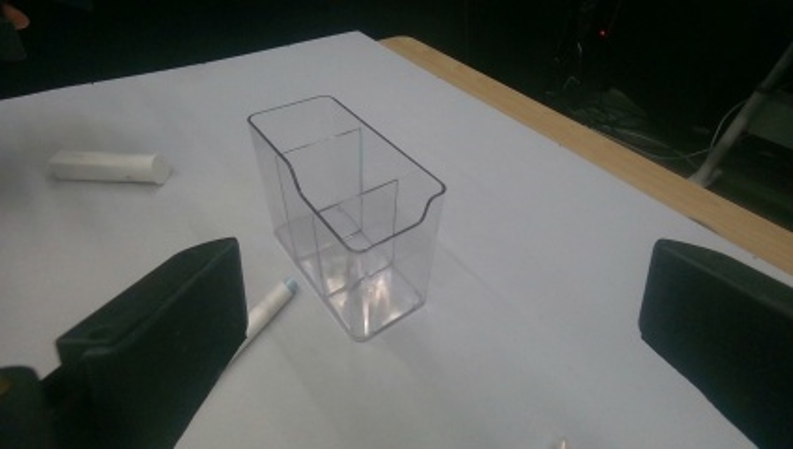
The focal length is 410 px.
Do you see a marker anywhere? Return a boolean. True
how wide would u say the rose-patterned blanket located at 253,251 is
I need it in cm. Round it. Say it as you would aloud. Not in this picture.
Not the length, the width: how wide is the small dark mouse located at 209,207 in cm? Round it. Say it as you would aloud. Not in view.
